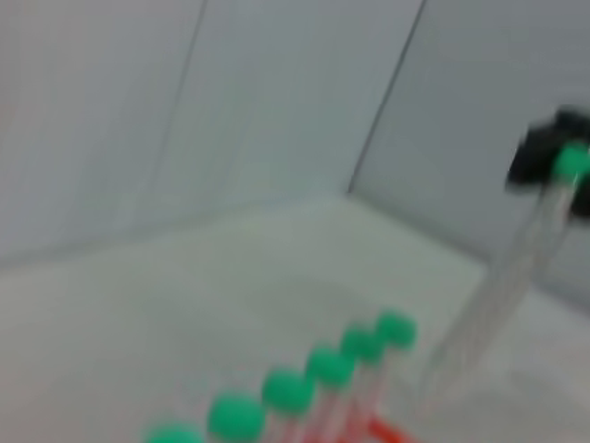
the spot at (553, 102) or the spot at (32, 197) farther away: spot at (553, 102)
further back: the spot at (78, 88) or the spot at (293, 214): spot at (293, 214)
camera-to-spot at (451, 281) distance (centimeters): 86.6
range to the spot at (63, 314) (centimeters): 54.9
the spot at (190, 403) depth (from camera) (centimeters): 50.8
